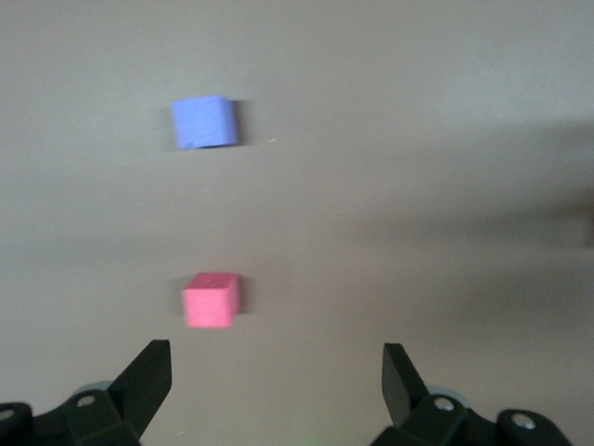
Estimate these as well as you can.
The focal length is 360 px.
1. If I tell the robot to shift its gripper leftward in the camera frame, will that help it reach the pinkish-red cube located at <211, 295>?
Yes
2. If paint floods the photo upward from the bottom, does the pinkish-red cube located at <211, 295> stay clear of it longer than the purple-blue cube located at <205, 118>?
No
